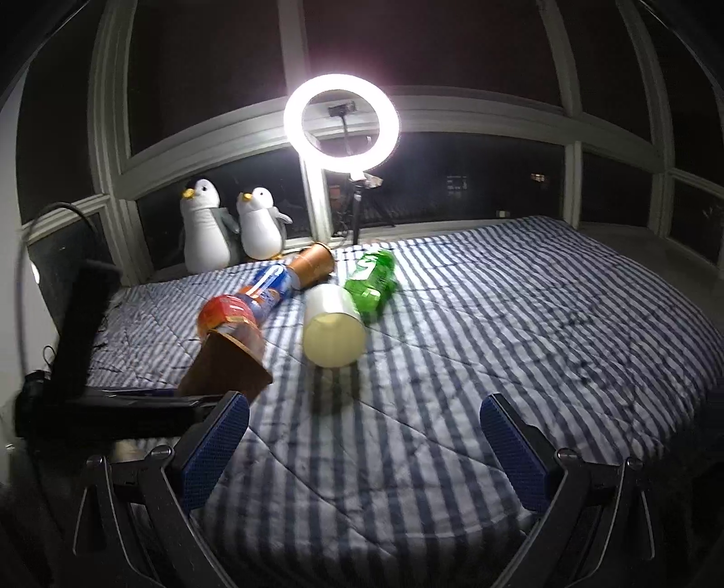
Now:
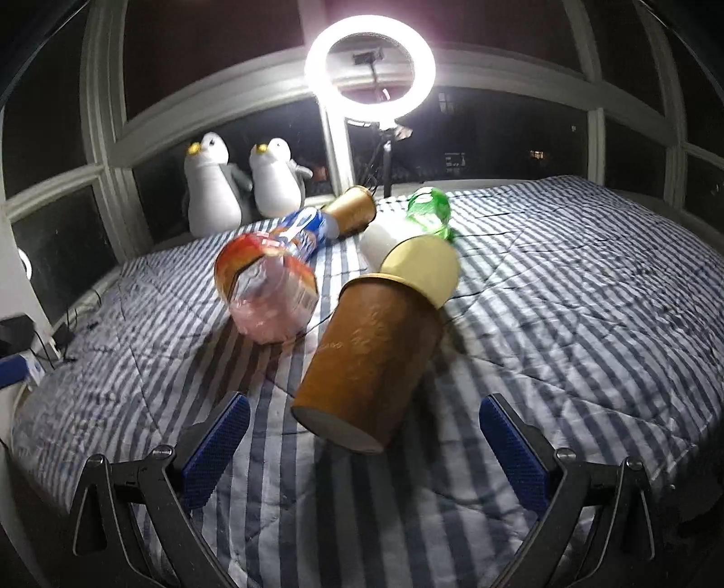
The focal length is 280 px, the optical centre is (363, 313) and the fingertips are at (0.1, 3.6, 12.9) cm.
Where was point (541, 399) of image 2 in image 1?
[402, 440]
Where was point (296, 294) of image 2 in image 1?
[255, 345]
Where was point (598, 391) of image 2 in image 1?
[458, 440]
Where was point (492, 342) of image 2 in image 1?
[380, 393]
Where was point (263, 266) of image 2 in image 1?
[229, 325]
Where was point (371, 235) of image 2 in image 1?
[312, 300]
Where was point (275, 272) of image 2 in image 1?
[240, 327]
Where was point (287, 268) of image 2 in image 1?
[249, 325]
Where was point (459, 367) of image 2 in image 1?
[348, 410]
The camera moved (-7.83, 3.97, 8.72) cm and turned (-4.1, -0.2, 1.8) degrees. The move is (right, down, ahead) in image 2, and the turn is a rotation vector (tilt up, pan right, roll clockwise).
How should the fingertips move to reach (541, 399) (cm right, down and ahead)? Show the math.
Same point in image 1: (402, 440)
Lens distortion: too large to triangulate
Depth: about 15.1 cm
Right of the camera: about 11.7 cm
Down from the camera: about 5.7 cm
From the fingertips = (right, down, depth) - fingertips = (11.7, 5.7, 15.1) - (0.1, 3.6, 12.9) = (11.6, 2.1, 2.2) cm
Between the fingers? no
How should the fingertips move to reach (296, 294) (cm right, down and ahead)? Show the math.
Same point in image 1: (255, 345)
Lens distortion: too large to triangulate
Depth: about 22.6 cm
Right of the camera = (x - centre x) * depth / focal length = (296 - 363) * 22.6 / 280 = -5.4 cm
Down from the camera = (y - centre y) * depth / focal length = (294 - 313) * 22.6 / 280 = -1.5 cm
From the fingertips = (right, down, depth) - fingertips = (-5.4, -1.5, 22.6) - (0.1, 3.6, 12.9) = (-5.5, -5.1, 9.7) cm
Between the fingers? no
